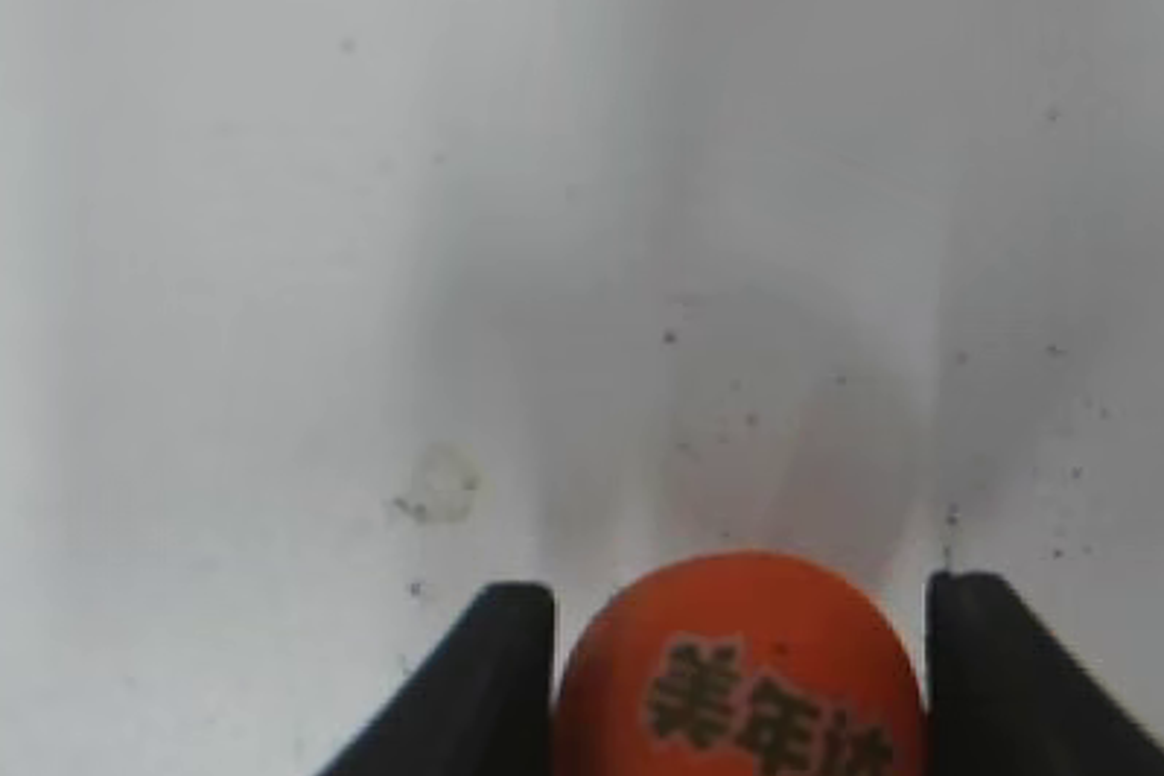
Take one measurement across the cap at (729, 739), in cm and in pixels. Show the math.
True span ≈ 2.8 cm
Edges: (555, 739), (923, 739)
Span in the image = 923 − 555 = 368 px
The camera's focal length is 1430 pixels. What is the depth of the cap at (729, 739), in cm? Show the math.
Distance from the camera = focal length × true span / span in the image = 1430 × 2.8 / 368 = 10.9 cm
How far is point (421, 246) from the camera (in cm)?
12.7
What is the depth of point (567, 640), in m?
0.136
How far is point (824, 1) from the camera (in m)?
0.122
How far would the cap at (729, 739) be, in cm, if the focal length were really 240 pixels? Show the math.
Distance from the camera = focal length × true span / span in the image = 240 × 2.8 / 368 = 1.8 cm
